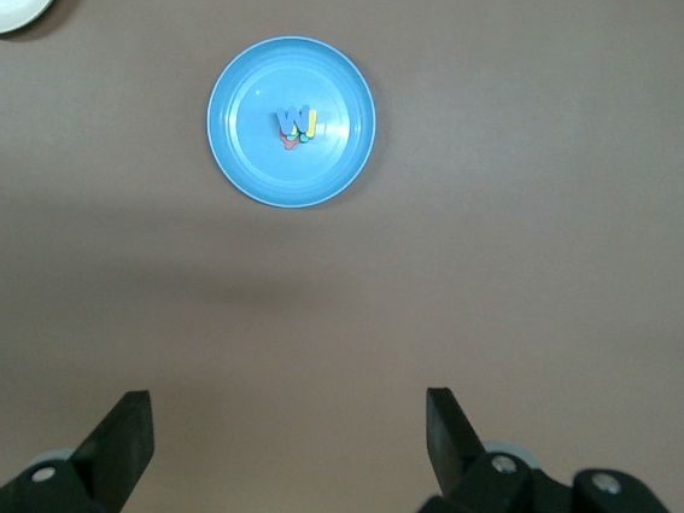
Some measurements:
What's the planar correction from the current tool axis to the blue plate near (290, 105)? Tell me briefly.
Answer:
2.3 cm to the left and 15.6 cm up.
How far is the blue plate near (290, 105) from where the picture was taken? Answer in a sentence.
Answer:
It's roughly 56.2 cm from the lens.
